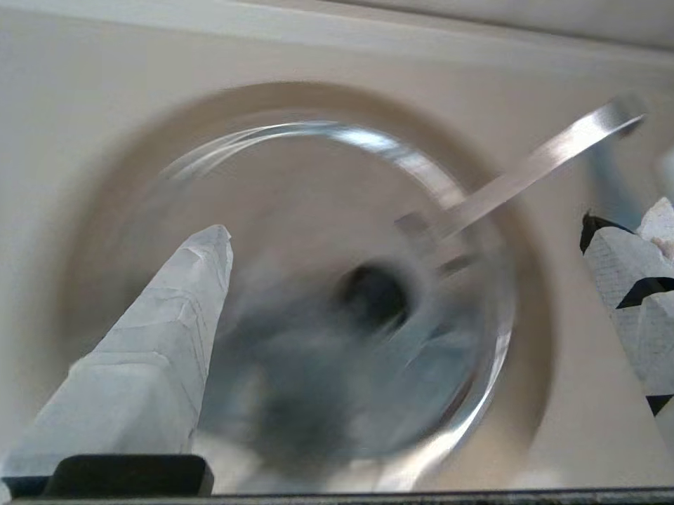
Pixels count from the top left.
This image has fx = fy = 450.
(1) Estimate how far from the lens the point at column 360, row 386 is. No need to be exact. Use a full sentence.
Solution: The point at column 360, row 386 is at a depth of 10 in.
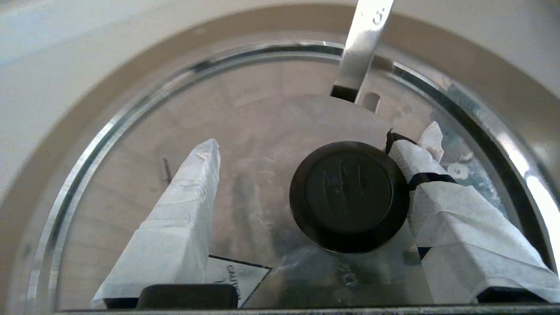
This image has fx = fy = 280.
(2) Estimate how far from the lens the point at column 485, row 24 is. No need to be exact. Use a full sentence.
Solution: The point at column 485, row 24 is at a depth of 7 in.
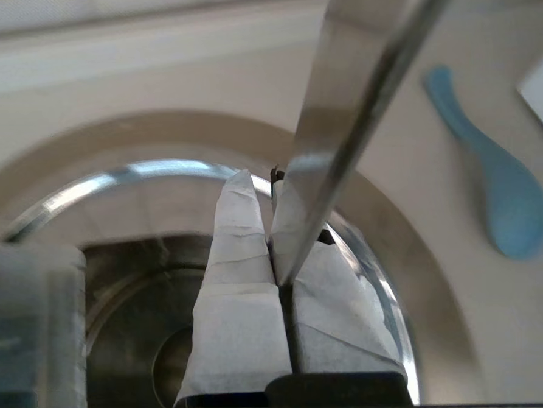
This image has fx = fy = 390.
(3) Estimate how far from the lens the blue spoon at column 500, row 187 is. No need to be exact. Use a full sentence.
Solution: The blue spoon at column 500, row 187 is at a depth of 10 in.
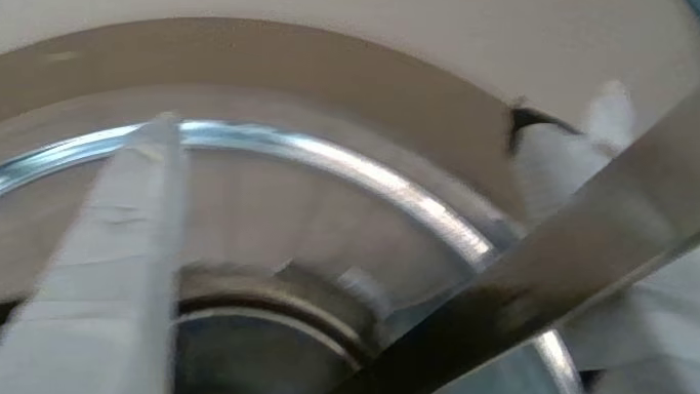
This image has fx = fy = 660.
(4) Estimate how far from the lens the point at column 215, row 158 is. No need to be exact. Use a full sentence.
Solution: The point at column 215, row 158 is at a depth of 7 in.
